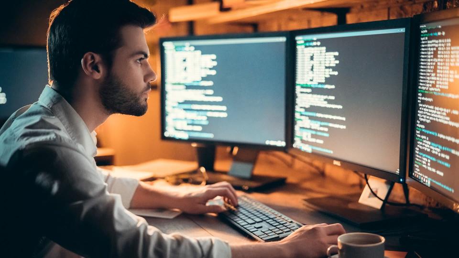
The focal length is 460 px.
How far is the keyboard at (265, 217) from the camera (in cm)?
115.9
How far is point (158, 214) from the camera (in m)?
1.31
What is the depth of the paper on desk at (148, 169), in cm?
182.6
